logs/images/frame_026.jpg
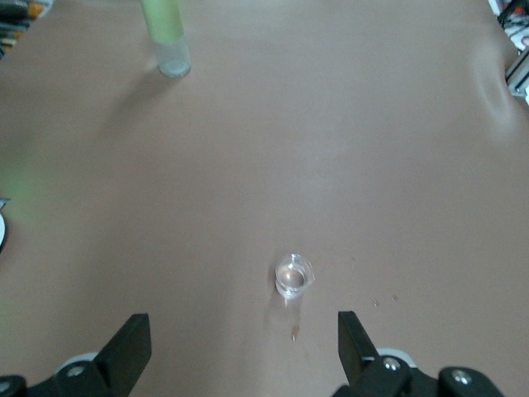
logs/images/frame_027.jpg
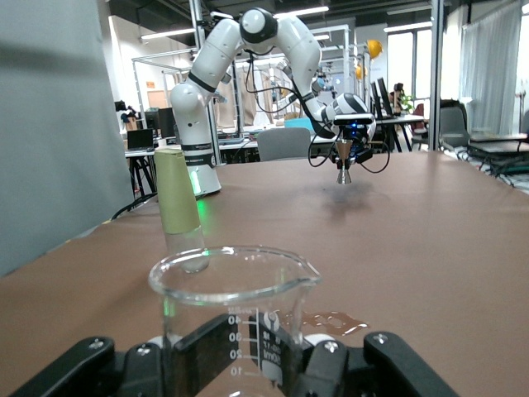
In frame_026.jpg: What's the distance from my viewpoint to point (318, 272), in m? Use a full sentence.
The camera is separated from point (318, 272) by 0.499 m.
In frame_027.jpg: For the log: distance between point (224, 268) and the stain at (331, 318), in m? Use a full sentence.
The straight-line distance between point (224, 268) and the stain at (331, 318) is 0.355 m.
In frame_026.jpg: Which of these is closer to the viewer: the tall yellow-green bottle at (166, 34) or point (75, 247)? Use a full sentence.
Between the tall yellow-green bottle at (166, 34) and point (75, 247), the one that comes first in depth is point (75, 247).
